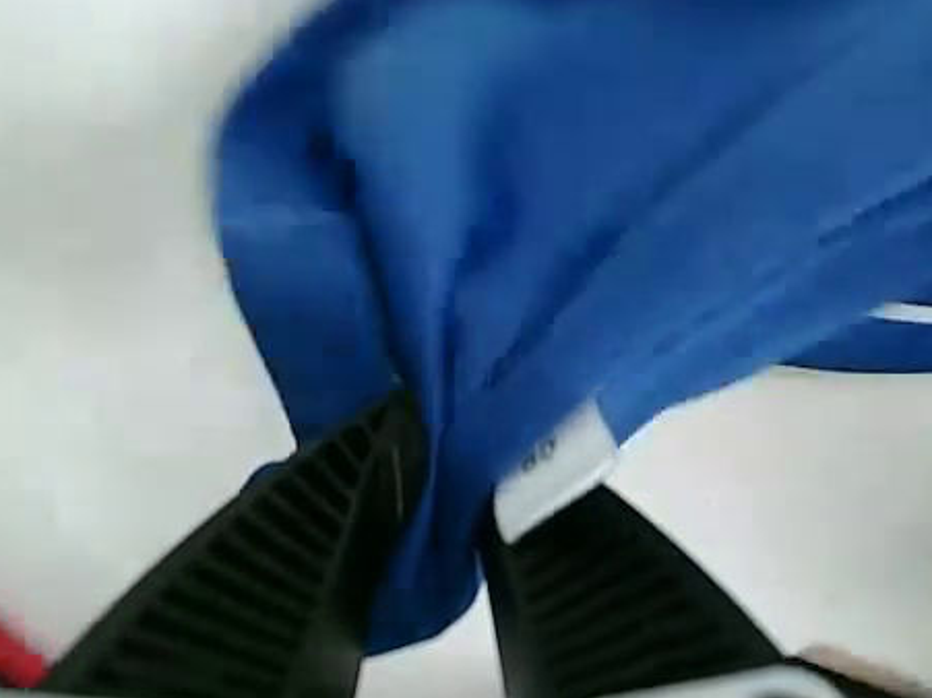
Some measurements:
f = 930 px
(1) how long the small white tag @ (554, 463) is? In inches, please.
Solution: 0.7 inches
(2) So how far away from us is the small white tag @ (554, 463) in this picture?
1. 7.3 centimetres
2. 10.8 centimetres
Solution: 2
